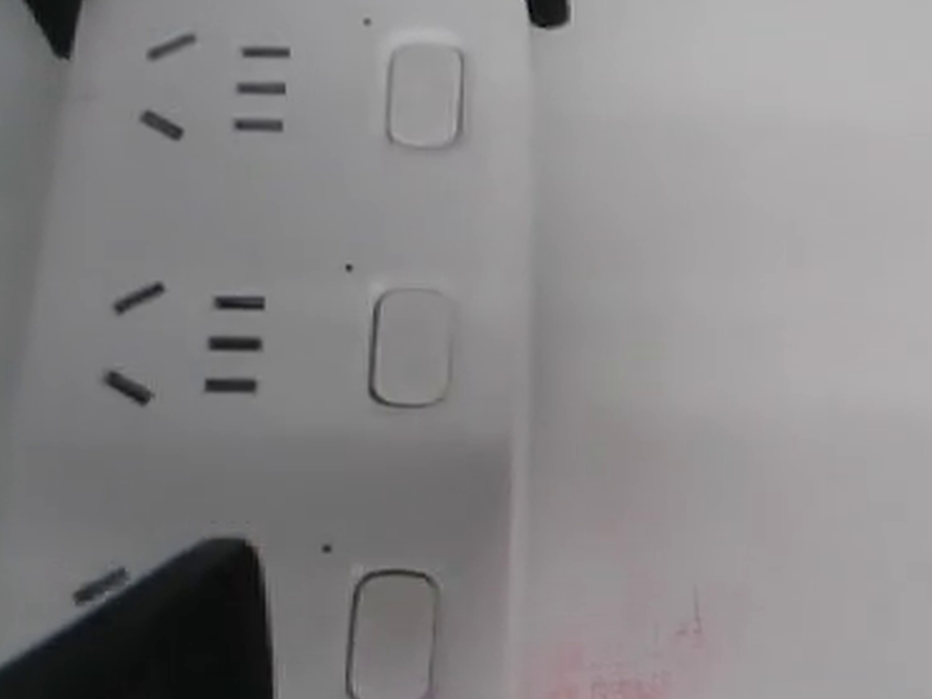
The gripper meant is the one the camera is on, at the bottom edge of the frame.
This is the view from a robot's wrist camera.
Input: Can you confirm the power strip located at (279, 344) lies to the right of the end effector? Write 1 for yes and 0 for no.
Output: 0
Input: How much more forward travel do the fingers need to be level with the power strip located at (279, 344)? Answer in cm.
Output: Around 6.9 centimetres forward.
